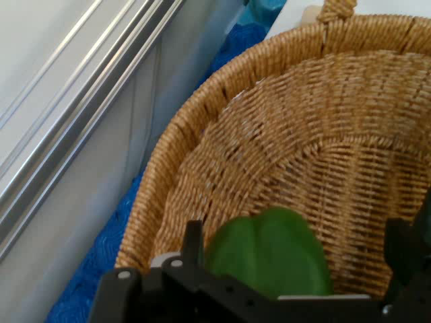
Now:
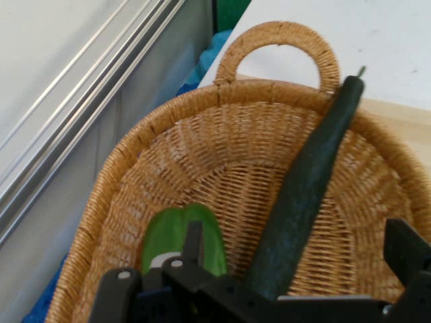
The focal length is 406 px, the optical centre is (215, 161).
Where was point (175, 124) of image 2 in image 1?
[255, 84]
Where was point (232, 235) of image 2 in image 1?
[335, 251]
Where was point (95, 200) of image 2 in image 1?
[144, 206]
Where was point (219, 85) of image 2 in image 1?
[327, 23]
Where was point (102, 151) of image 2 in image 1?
[138, 108]
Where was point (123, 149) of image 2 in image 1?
[183, 124]
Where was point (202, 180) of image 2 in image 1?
[287, 165]
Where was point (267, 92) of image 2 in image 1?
[400, 35]
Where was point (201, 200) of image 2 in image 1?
[287, 195]
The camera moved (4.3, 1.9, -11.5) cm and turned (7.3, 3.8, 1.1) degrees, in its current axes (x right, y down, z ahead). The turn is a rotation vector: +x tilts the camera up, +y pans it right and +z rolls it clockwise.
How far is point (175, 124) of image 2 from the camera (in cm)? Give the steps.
In image 1: (255, 84)
Lens distortion: small
Corrected for the turn = (255, 84) rotated by (-7.3, -3.8, -1.1) degrees = (227, 136)
Disparity in x = 227 - 175 = 52 px
Pixels from centre = 227 - 215 = 12 px
Depth = (focal length * move right - pixels from centre * move ahead) / disparity = (406 * 4.3 - 12 * (-11.5)) / 52 = (1745.8 - (-138)) / 52 = 1883.8 / 52 = 36.2 cm
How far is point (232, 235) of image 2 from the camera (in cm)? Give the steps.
In image 1: (335, 251)
Lens distortion: small
Corrected for the turn = (335, 251) rotated by (-7.3, -3.8, -1.1) degrees = (312, 303)
Disparity in x = 312 - 232 = 80 px
Pixels from centre = 312 - 215 = 97 px
Depth = (focal length * move right - pixels from centre * move ahead) / disparity = (406 * 4.3 - 97 * (-11.5)) / 80 = (1745.8 - (-1115.5)) / 80 = 2861.3 / 80 = 35.8 cm
